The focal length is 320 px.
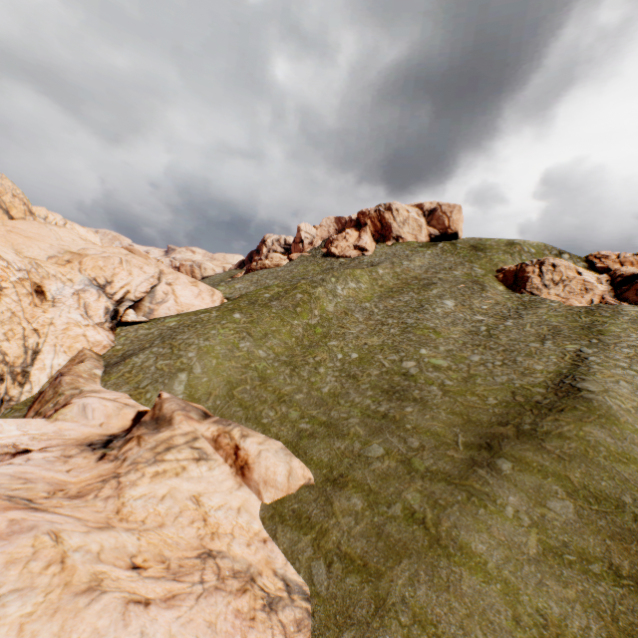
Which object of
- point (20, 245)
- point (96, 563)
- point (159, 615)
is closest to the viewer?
point (159, 615)

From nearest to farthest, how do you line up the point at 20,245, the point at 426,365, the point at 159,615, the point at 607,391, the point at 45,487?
the point at 159,615
the point at 45,487
the point at 607,391
the point at 426,365
the point at 20,245

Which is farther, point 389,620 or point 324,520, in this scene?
point 324,520

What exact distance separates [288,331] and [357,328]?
855 cm

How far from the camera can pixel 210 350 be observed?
30.1m

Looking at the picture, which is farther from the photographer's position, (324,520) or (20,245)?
(20,245)

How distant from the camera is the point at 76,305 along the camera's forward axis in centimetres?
3134

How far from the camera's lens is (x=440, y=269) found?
60.2 metres

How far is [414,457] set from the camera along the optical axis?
58.2ft

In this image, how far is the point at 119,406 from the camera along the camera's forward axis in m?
21.4

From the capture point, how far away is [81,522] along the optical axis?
9.28 metres

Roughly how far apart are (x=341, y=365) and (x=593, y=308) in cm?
3318

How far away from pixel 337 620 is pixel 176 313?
38.5 meters

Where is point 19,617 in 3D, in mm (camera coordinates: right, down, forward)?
(-5752, 5733, 6125)

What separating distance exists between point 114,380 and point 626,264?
8031 cm

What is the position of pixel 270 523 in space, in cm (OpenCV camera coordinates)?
(-215, 912, 1420)

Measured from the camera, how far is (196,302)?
44281 millimetres

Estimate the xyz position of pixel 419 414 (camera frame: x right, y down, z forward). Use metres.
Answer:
(6.94, 6.60, 22.11)

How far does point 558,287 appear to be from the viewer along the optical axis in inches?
1820

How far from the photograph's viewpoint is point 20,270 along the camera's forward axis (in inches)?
1030

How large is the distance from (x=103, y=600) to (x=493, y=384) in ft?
85.1

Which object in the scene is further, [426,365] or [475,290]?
[475,290]

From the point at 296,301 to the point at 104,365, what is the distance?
880 inches
